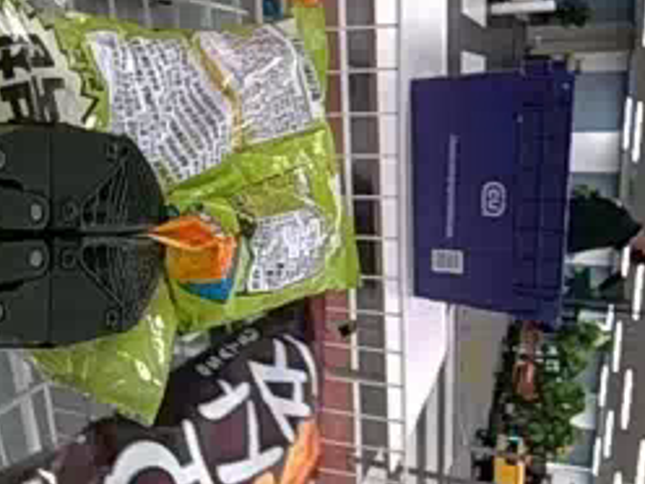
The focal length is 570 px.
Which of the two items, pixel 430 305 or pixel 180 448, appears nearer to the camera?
pixel 180 448

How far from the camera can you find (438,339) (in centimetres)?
164.2

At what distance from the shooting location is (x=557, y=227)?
1.112 metres

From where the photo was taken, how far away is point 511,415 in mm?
8963

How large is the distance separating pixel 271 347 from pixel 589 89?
38.532 ft

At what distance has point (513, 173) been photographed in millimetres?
1121

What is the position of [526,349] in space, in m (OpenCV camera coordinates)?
(3.507, 1.851, 9.476)

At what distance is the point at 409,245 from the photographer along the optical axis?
128.5 cm

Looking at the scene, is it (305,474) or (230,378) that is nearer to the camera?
(230,378)

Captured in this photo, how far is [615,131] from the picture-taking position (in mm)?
10334

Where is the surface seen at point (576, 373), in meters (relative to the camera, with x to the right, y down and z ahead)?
(4.336, 2.245, 9.374)

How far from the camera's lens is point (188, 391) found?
266 mm

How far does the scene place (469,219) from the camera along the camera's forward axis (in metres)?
1.198

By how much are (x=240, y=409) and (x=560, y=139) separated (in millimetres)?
967

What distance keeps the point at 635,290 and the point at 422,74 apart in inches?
302.78

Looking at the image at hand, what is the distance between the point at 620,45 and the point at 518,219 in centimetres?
1160.0

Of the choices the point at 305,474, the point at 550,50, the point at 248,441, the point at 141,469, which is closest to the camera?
the point at 141,469

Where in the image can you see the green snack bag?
(165, 102)
